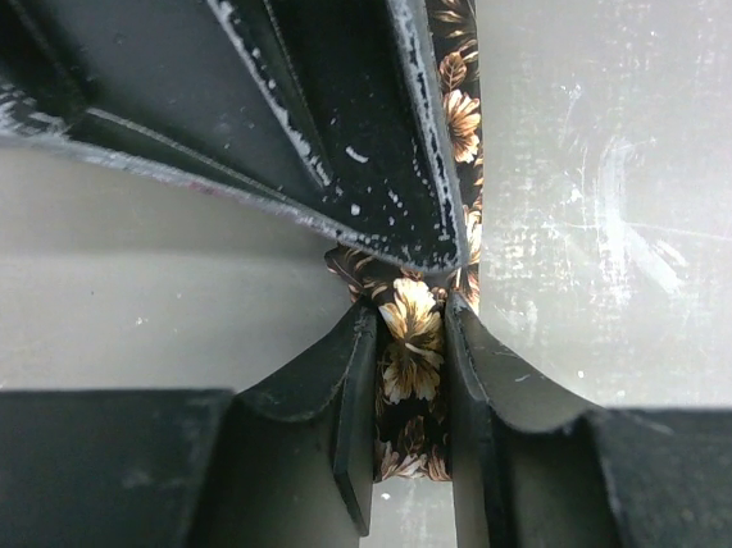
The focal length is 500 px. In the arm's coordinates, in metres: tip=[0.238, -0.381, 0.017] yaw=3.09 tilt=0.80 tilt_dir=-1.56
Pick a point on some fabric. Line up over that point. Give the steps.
Fabric: pixel (412, 388)
Going straight down, the gripper lands at: (412, 305)
Gap right in the image ≈ 0.002 m
Gap up in the image ≈ -0.017 m
Image right, in the arm's axes = (cos(yaw), sin(yaw)) = (cos(3.09), sin(3.09)) = (-0.999, 0.052)
Image up, in the arm's axes = (-sin(yaw), cos(yaw)) = (-0.052, -0.999)
Move = gap right * image right + gap up * image up = 0.002 * (-0.999, 0.052) + (-0.017) * (-0.052, -0.999) = (-0.001, 0.017) m
New position = tip + move = (0.238, -0.381) + (-0.001, 0.017) = (0.237, -0.364) m
Length of the move = sqrt((-0.001)^2 + 0.017^2) = 0.017 m
Lined up to begin with (within 0.02 m)? 0.017 < 0.02, so yes
